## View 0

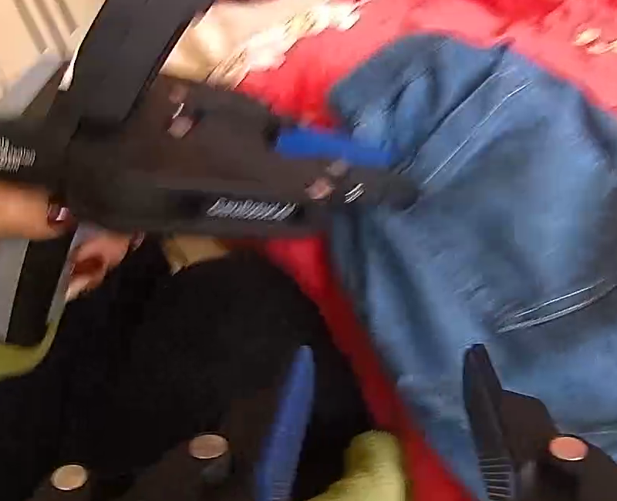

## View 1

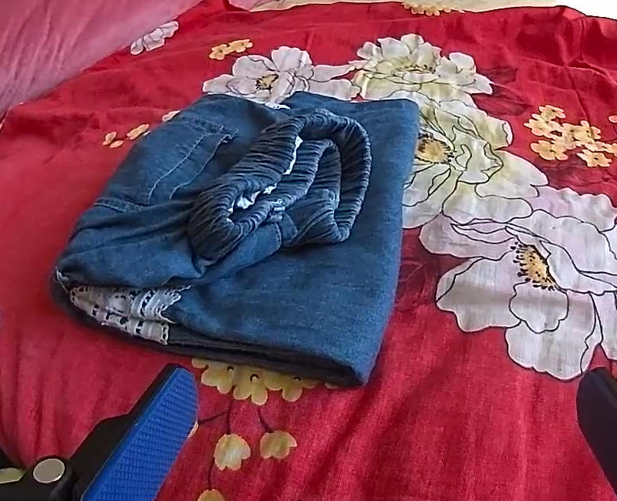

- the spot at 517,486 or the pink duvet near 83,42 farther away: pink duvet near 83,42
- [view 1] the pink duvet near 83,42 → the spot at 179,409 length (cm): 69.0
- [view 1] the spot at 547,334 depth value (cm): 20.3
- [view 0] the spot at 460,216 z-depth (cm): 19.6
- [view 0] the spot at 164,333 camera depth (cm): 22.4
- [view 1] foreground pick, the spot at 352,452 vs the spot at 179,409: spot at 179,409
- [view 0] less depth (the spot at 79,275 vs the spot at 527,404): spot at 527,404
